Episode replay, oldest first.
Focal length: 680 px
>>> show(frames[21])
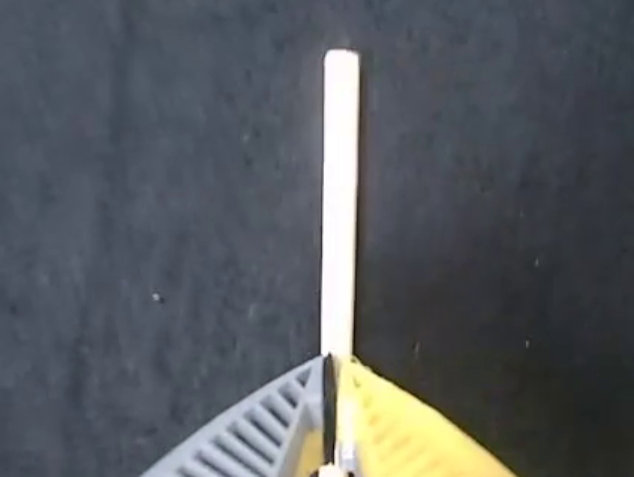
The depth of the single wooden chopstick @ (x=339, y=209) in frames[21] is 11.7 centimetres.
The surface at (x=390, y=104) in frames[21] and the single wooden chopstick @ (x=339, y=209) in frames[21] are 1.9 centimetres apart.
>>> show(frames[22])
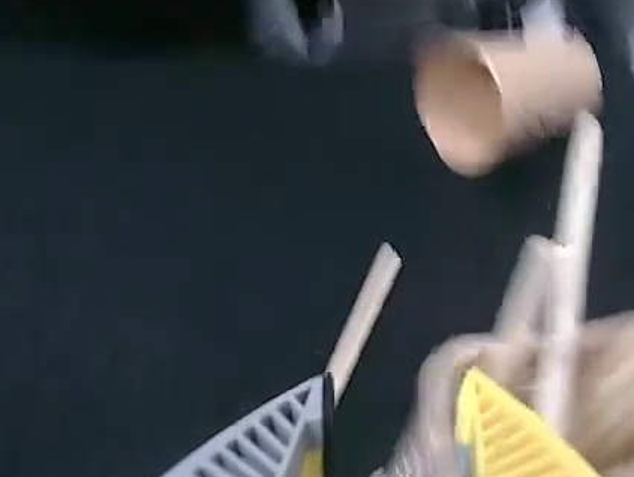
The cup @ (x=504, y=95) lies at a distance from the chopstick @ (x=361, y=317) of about 13.9 centimetres.
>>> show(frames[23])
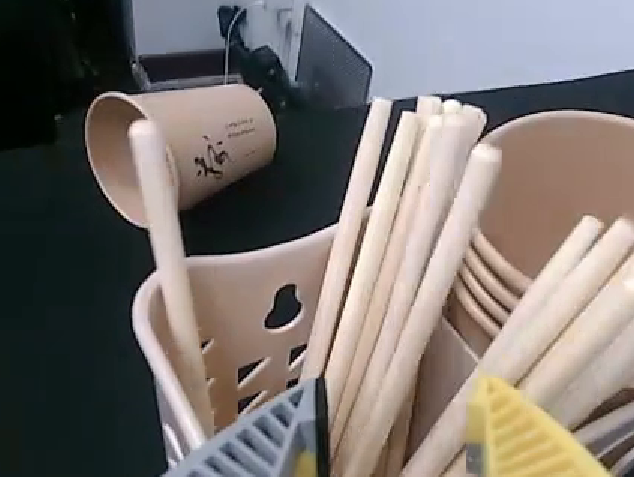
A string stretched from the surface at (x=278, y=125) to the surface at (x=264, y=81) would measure 94.0 centimetres.
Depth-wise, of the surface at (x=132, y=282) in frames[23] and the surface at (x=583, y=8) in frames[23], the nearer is the surface at (x=132, y=282) in frames[23].
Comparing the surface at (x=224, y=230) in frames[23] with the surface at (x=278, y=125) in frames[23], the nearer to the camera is the surface at (x=224, y=230) in frames[23].
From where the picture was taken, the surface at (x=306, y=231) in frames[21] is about 11.8 centimetres away.
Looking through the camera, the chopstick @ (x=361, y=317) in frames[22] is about 34.1 centimetres away.
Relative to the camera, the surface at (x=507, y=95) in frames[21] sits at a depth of 11.2 centimetres.
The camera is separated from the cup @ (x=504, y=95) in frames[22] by 35.7 centimetres.
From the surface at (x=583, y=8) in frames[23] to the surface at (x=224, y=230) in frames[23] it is 53.5 centimetres.
